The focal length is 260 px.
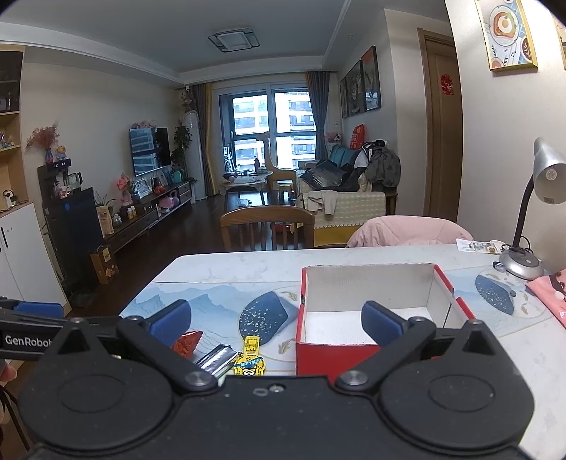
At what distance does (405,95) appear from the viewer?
5.852ft

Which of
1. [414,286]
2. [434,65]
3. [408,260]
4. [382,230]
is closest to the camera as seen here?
[414,286]

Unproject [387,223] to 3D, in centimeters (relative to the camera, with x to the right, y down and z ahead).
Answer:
(42.2, -7.0, 96.4)

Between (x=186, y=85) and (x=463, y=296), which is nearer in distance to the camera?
(x=463, y=296)

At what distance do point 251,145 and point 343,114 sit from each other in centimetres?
187.2

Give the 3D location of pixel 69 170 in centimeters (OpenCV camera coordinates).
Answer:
(-214.2, -73.1, 200.6)

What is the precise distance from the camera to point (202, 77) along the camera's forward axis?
3.936 metres

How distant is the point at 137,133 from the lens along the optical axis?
3195 millimetres

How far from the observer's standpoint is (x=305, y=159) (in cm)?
488.3

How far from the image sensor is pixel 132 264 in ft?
8.078

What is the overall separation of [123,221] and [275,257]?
272.5cm

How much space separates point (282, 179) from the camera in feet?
15.460

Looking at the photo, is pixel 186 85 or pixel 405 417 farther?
pixel 186 85

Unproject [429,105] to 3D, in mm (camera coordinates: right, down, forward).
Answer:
(1304, -1178, 1785)

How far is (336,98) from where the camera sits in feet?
13.832

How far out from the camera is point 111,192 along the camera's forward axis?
2.782 metres

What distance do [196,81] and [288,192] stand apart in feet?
8.759

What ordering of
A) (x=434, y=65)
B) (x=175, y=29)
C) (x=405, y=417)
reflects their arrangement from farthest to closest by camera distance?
(x=175, y=29) > (x=434, y=65) > (x=405, y=417)

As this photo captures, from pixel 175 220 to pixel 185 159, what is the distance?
140.9 centimetres

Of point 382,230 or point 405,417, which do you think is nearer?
point 405,417

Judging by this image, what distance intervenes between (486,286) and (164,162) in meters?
4.509

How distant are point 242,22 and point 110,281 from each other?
10.502 feet

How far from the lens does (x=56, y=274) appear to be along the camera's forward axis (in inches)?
62.38
